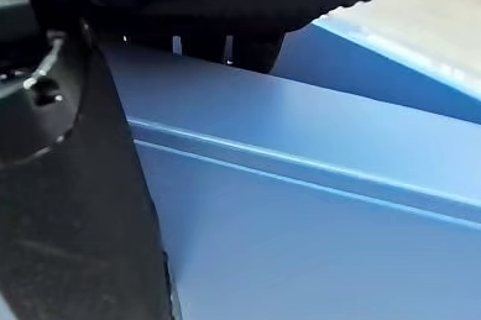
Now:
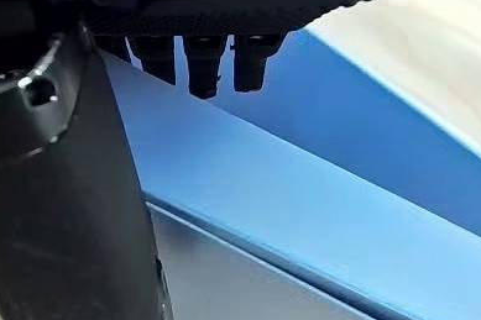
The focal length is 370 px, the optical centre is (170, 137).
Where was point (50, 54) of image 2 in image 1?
on the gripper
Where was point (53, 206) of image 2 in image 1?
on the gripper
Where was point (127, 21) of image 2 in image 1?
on the gripper
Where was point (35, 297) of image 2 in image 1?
on the gripper
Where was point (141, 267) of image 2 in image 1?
on the gripper
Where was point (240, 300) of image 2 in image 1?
out of view
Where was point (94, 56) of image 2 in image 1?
on the gripper
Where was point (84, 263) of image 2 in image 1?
on the gripper
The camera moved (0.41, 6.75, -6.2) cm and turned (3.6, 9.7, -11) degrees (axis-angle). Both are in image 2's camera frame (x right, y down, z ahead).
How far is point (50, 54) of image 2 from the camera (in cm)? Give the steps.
Match in image 1: it moves with the camera, so can't triangulate
Depth by eye ~ 5.3 cm
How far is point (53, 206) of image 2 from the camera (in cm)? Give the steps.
Match in image 1: it moves with the camera, so can't triangulate
Depth by eye ~ 5.9 cm
